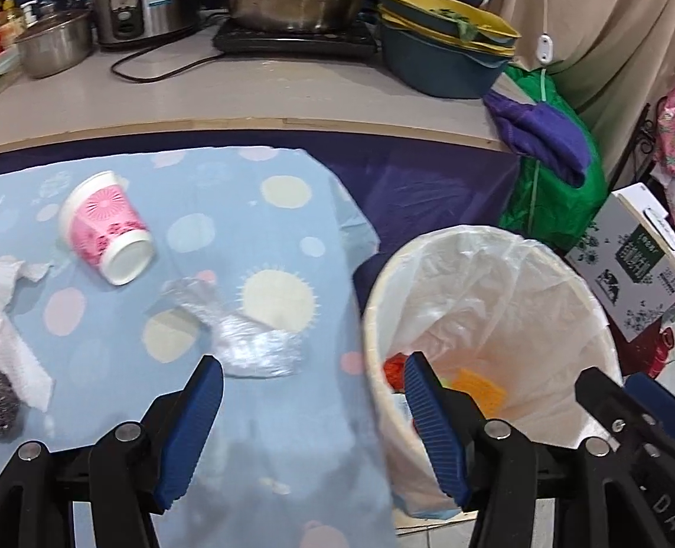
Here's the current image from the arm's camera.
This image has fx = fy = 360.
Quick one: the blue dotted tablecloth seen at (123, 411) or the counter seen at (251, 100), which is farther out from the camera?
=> The counter.
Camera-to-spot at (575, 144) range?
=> Roughly 17.5 in.
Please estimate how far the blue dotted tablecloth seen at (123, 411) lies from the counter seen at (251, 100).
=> Roughly 15.6 in.
